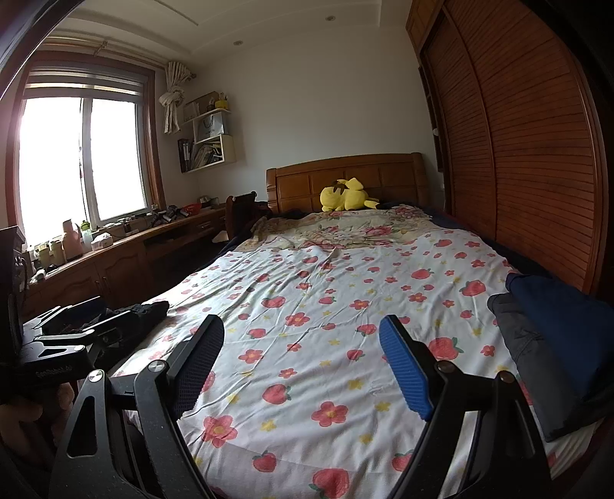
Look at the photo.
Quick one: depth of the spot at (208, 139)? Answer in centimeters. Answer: 192.9 cm
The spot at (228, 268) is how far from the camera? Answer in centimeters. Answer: 107.2 cm
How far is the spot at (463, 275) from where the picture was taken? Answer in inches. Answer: 23.1 in
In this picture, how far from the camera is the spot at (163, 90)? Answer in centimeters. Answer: 158.2 cm
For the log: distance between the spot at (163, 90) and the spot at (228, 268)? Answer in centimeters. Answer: 204.4 cm
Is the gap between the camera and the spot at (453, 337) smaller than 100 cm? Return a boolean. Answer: true
